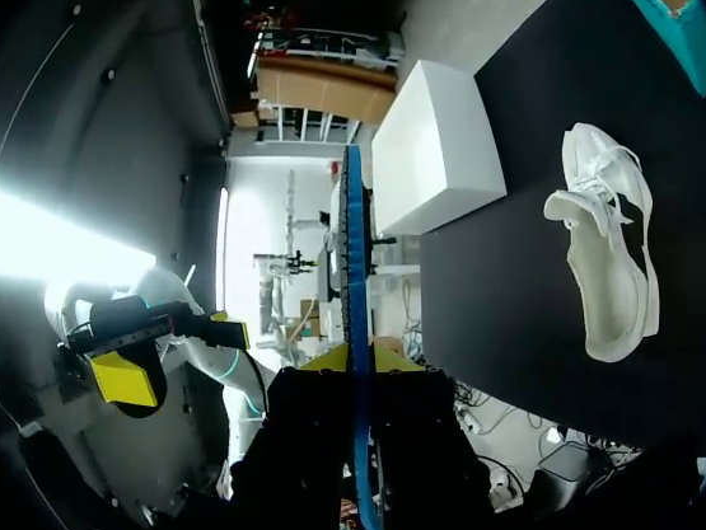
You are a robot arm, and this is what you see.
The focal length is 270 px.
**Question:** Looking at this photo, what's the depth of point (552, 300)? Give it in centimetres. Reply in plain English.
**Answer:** Roughly 33.2 centimeters.

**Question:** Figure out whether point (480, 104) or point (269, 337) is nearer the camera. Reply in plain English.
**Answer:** Point (480, 104) is the nearer one.

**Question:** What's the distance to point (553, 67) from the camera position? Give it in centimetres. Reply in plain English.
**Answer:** Estimated at 25.0 centimeters.

